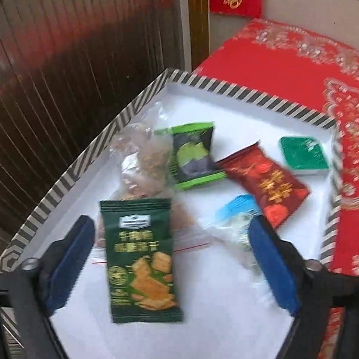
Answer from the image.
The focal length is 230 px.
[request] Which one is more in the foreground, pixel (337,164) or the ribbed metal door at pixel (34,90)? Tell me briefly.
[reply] Pixel (337,164) is in front.
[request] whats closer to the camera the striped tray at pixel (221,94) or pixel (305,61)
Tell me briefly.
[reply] The striped tray at pixel (221,94) is closest.
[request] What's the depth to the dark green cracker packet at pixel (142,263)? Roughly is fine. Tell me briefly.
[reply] Maybe 15 centimeters.
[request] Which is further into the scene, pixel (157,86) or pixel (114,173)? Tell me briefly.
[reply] Pixel (157,86) sits farther back.
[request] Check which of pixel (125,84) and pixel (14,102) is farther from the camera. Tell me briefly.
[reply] Pixel (125,84) is deeper.
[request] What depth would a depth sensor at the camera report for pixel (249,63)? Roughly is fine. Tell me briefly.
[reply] It's roughly 35 centimeters from the lens.
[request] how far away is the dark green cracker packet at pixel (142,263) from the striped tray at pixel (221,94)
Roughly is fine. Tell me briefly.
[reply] The distance is about 21 centimeters.
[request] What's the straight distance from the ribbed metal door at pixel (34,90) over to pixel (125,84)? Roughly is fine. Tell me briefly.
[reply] Close to 25 centimeters.
